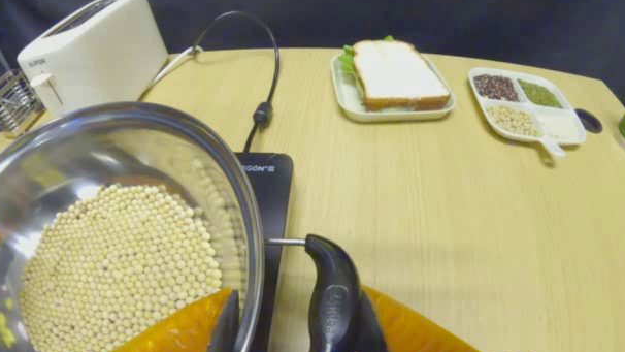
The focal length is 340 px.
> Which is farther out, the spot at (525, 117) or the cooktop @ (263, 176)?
The spot at (525, 117).
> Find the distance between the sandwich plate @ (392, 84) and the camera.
0.378 meters.
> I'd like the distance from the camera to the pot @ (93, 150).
0.218 meters.
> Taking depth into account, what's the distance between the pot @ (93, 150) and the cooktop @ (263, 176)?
0.139 meters.
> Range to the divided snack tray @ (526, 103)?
0.375 meters.
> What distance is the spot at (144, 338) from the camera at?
0.094 meters.
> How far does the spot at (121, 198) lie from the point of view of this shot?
0.225 meters.
